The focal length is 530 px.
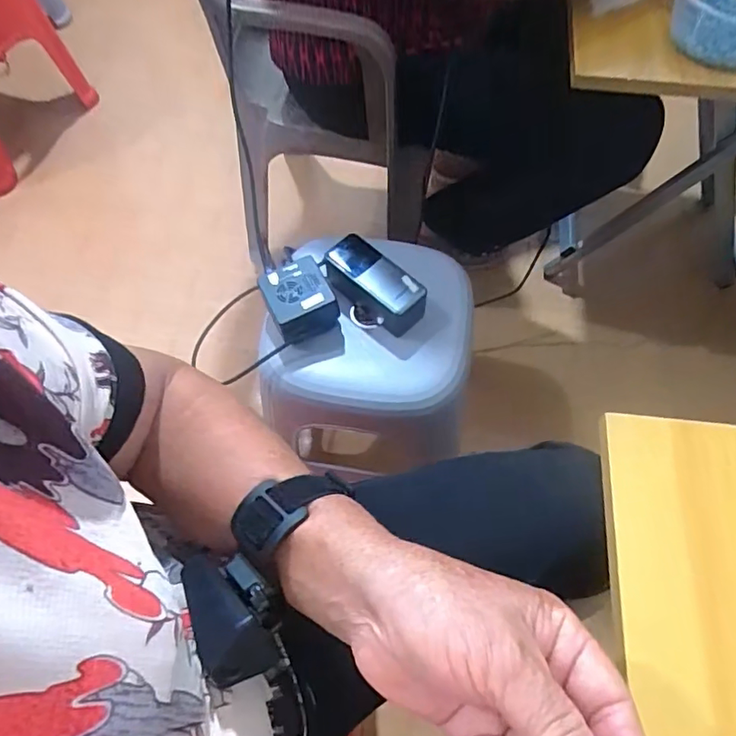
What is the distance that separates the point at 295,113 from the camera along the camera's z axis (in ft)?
2.796

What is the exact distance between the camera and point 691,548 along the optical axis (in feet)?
1.089

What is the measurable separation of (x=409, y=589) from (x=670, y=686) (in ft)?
0.675

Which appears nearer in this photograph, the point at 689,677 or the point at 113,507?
the point at 113,507

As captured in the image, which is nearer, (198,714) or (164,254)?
(198,714)

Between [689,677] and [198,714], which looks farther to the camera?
[689,677]

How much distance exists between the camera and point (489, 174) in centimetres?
86.4

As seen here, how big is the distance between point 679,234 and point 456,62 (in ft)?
2.456

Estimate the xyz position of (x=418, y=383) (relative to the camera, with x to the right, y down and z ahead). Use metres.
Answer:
(0.060, 0.021, 0.617)

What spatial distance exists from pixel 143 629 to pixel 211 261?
3.266ft

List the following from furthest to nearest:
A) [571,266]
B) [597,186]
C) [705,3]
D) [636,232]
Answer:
[636,232]
[571,266]
[597,186]
[705,3]

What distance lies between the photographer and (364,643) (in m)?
0.214

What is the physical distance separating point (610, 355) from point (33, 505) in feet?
3.266

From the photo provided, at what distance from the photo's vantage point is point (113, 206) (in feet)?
4.048

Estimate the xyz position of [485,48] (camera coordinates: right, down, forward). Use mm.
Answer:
(152, -409, 717)

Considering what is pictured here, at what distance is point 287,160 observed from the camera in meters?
1.197

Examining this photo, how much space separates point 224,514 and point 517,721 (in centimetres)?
16.7

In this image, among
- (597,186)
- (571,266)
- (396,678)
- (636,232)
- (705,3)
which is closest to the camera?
(396,678)

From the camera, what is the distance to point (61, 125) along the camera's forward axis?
53.04 inches

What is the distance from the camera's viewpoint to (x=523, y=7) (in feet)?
2.148

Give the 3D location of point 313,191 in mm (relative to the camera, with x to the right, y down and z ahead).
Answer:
(-127, -404, 1273)

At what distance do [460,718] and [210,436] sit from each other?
0.183 m

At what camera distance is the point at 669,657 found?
0.301 meters
